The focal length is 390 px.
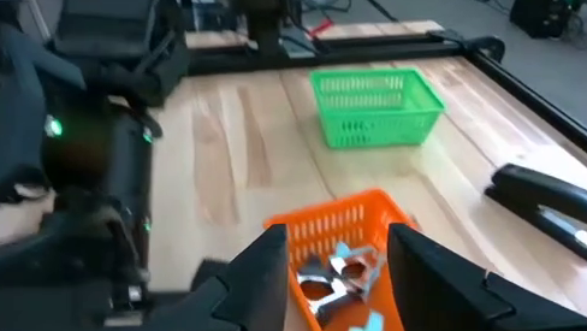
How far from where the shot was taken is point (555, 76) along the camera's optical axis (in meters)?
2.532

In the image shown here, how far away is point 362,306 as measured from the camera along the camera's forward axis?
1.034ft

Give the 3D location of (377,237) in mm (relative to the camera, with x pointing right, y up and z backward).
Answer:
(78, -67, -356)

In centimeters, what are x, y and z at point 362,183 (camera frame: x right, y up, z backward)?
(7.8, -2.1, -43.7)

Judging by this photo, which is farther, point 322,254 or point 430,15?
point 430,15

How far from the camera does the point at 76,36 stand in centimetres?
20.6

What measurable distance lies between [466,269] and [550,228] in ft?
1.240

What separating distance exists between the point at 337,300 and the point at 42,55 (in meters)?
0.244

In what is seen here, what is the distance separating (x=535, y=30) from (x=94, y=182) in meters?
3.682

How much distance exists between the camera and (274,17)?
0.619m

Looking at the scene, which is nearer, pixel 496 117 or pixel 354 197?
pixel 354 197

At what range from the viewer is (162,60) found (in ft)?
0.811

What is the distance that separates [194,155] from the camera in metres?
0.472

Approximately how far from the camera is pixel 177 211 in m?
0.401

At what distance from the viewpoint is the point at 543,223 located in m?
0.382

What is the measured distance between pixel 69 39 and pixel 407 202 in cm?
33.3

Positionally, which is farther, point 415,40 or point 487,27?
point 487,27

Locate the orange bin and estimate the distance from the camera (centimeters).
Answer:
[336,223], 34.1 centimeters
